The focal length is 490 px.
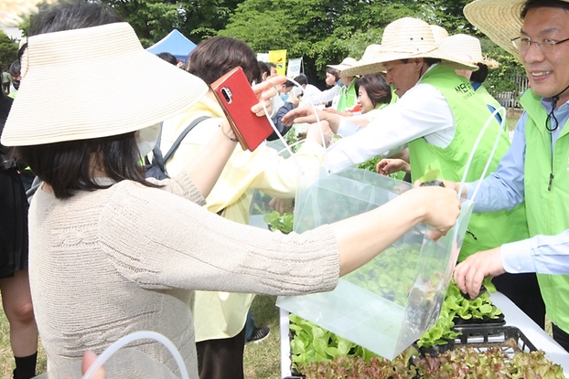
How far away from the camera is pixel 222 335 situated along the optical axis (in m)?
2.16

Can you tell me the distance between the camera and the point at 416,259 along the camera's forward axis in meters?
1.47

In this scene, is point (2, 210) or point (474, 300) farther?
point (2, 210)

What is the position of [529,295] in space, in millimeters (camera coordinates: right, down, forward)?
(1225, 527, 2428)

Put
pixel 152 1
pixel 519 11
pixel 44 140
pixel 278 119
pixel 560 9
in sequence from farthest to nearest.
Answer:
pixel 152 1 → pixel 278 119 → pixel 519 11 → pixel 560 9 → pixel 44 140

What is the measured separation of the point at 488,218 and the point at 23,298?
2.60 meters

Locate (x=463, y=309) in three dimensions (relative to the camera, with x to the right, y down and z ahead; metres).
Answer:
(0.65, 0.43, 1.77)

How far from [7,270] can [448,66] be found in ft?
9.16

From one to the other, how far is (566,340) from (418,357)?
0.72m

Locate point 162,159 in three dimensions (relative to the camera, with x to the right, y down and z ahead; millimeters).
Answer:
(-498, -128, 2046)

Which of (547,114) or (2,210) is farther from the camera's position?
(2,210)

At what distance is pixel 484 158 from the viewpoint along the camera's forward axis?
8.18ft

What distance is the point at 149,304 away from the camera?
1.18m

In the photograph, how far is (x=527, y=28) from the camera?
184 cm

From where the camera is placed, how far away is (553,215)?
68.8 inches

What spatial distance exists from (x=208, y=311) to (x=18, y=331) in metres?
1.49

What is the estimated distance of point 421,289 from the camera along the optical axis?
1381mm

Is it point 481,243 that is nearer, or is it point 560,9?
point 560,9

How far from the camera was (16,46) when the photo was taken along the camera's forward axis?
1.57m

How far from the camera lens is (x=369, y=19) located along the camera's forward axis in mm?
21778

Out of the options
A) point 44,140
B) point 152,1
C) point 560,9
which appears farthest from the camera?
point 152,1

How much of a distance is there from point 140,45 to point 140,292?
0.62 meters

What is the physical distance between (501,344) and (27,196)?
258cm
